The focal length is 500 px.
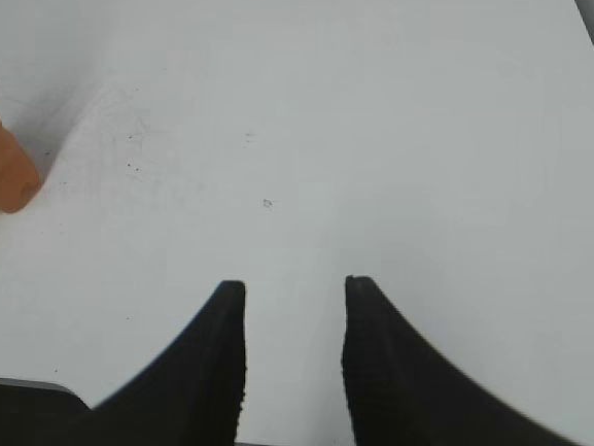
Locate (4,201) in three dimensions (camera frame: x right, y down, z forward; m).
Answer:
(-0.234, -0.017, 0.410)

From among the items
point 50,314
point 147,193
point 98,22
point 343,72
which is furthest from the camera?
point 98,22

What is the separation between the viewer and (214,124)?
477 mm

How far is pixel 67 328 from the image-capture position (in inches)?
14.17

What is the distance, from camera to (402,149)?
451 mm

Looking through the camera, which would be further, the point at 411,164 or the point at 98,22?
the point at 98,22

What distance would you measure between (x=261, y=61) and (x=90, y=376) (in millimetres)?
347

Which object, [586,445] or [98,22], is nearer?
[586,445]

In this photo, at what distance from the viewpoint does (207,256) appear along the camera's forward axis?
0.39 m

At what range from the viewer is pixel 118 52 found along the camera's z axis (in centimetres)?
54.5

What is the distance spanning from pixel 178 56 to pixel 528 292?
1.343ft

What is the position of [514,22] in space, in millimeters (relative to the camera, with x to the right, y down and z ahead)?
(240, -222, 556)

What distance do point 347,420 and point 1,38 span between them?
545 mm

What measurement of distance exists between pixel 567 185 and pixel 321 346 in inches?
9.82

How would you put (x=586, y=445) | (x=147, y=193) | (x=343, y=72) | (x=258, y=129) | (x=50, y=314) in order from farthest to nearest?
(x=343, y=72) → (x=258, y=129) → (x=147, y=193) → (x=50, y=314) → (x=586, y=445)

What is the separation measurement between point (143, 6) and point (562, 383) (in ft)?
1.86

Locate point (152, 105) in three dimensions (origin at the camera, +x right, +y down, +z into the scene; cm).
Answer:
(-14.1, -11.5, 49.5)

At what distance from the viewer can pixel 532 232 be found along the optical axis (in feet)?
1.30

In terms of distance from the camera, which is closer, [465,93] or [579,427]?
[579,427]

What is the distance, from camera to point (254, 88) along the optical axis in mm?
506

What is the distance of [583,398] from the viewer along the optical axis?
32.3cm

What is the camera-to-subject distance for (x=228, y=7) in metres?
0.59

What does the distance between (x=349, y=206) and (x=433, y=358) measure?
13.15 inches
